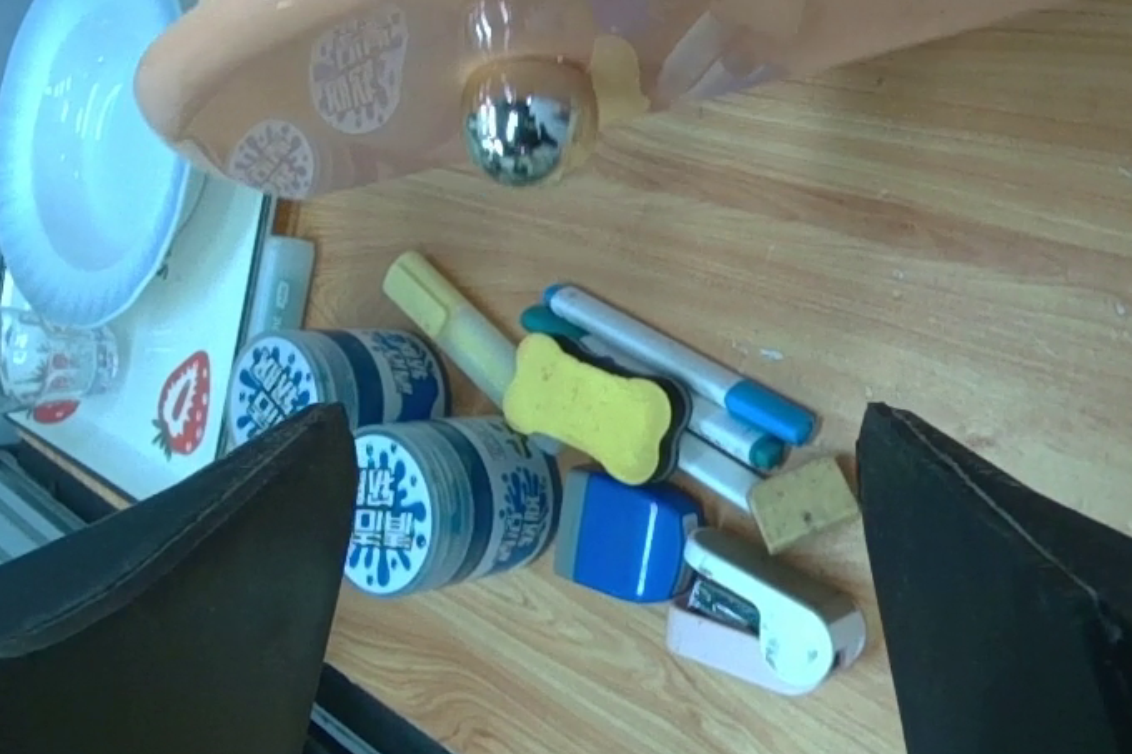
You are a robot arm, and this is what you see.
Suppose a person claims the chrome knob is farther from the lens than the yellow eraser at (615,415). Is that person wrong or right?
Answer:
wrong
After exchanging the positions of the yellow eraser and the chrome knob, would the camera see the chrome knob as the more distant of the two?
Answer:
yes
